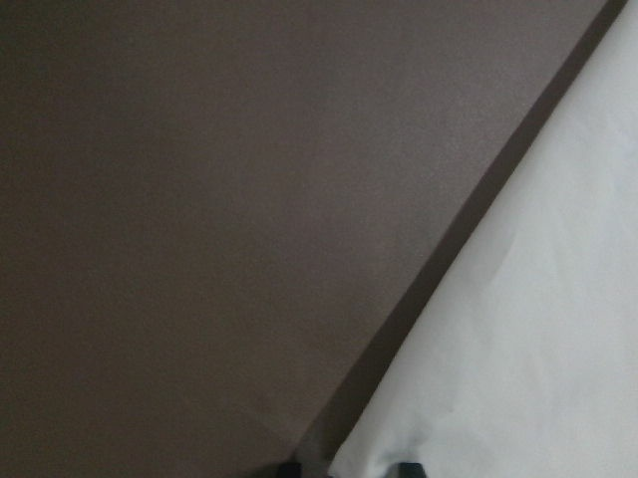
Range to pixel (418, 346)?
around 16.9 cm

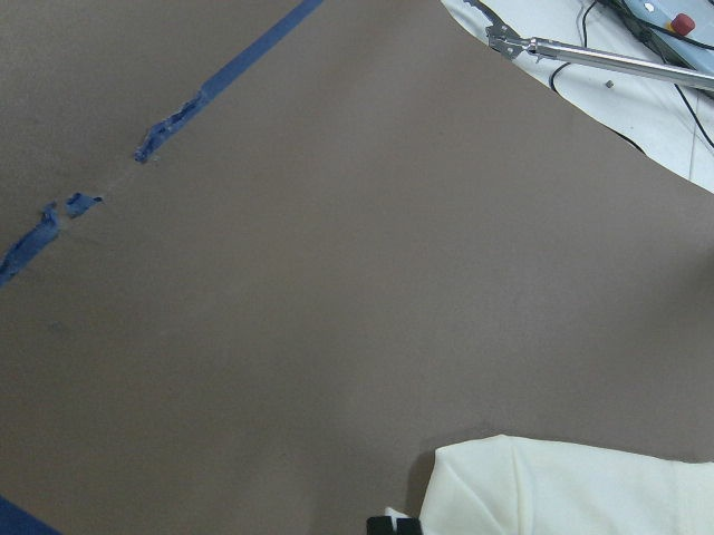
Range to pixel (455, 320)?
around 27.1 cm

